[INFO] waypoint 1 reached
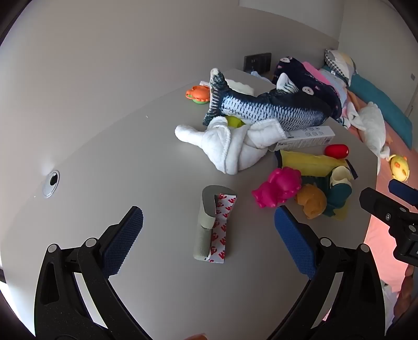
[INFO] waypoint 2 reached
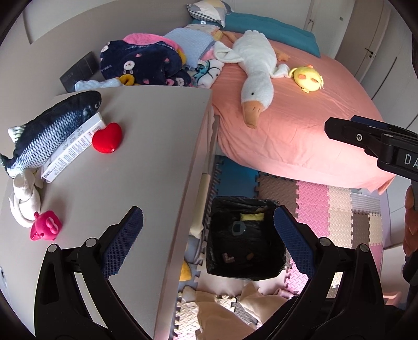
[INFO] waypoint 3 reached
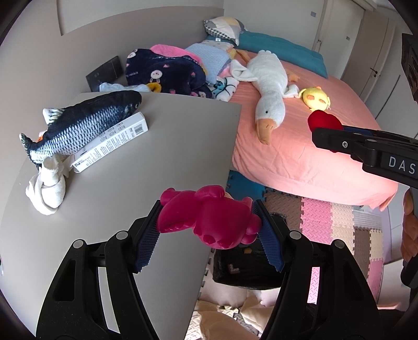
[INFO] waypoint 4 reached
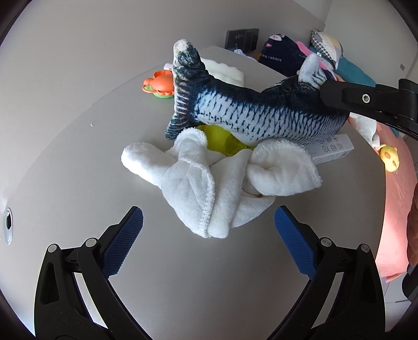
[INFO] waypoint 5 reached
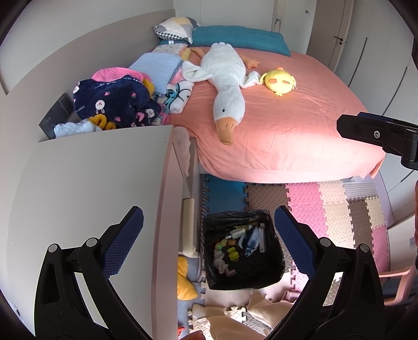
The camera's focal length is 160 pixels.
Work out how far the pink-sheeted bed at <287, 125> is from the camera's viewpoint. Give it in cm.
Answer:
69.9 centimetres
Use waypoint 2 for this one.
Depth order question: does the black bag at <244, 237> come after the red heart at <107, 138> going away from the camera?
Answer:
Yep
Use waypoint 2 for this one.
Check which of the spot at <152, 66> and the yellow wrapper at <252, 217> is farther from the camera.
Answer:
The yellow wrapper at <252, 217>
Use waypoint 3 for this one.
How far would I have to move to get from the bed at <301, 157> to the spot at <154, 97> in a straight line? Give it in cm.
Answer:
71.0 centimetres
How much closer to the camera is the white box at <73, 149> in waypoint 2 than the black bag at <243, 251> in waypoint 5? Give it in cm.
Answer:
56.6 centimetres
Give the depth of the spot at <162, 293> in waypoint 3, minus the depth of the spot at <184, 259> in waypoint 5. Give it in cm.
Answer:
-65.9 centimetres
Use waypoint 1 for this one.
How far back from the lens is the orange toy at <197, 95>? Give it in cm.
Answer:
29.5 centimetres
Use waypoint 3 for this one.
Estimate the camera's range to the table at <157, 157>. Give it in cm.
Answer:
22.5 centimetres
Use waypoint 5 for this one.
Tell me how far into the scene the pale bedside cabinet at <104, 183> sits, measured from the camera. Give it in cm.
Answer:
21.8 centimetres
